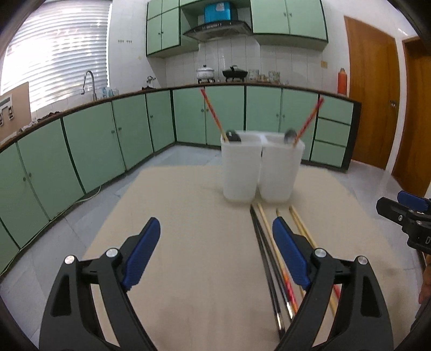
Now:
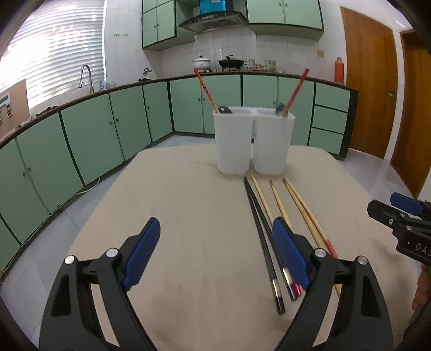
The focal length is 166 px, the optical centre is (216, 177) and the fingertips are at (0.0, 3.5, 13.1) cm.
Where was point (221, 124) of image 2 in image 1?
[229, 153]
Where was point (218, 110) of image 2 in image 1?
[226, 136]
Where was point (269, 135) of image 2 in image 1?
[277, 163]
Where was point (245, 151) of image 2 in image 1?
[252, 180]
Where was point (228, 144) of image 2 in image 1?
[236, 172]
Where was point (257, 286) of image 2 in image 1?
[260, 313]
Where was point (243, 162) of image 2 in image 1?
[249, 190]
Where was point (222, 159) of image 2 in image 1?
[228, 187]
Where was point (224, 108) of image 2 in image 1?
[232, 133]
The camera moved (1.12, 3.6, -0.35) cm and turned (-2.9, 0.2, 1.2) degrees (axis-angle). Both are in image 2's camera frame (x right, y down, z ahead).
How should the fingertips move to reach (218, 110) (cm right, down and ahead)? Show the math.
In image 1: (226, 136)
Lens distortion: too large to triangulate
Depth by eye ≈ 30.5 cm
Right of the camera ≈ 0.4 cm
Down from the camera ≈ -13.0 cm
Offset = (right, down, depth) - fingertips = (0.4, -13.0, 30.5) - (0.0, 3.5, 13.1) = (0.4, -16.5, 17.4) cm
Between the fingers? no
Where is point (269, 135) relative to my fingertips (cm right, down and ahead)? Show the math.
In image 1: (277, 163)
Lens distortion: too large to triangulate
Depth by eye ≈ 27.7 cm
Right of the camera ≈ 9.3 cm
Down from the camera ≈ -7.5 cm
Offset = (right, down, depth) - fingertips = (9.3, -7.5, 27.7) - (0.0, 3.5, 13.1) = (9.3, -11.0, 14.6) cm
Between the fingers? no
